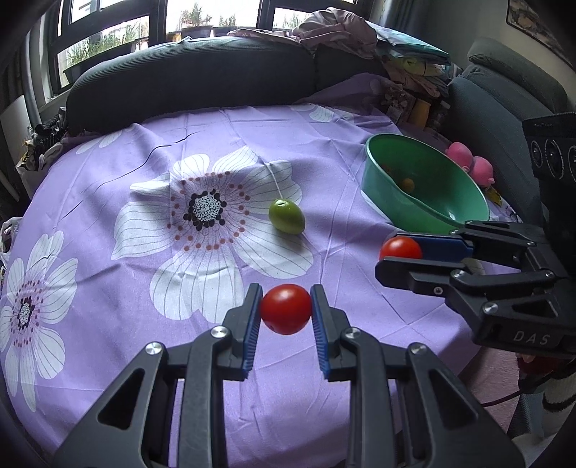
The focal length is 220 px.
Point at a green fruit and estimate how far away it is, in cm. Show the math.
Position in the image: (287, 216)
Endpoints: (272, 202), (302, 232)
Apparent size = √((302 - 272)² + (232 - 202)²) = 42 px
Real size ≈ 4.5 cm
Distance from the camera = focal length · real size / apparent size = 220 · 4.5 / 42 = 23.6 cm
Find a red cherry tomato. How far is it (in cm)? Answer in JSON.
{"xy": [286, 308], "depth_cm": 10.1}
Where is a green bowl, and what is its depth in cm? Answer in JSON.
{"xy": [432, 215], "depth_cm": 18.6}
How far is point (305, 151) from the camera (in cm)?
35.6
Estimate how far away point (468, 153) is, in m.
0.446
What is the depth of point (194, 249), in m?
0.214
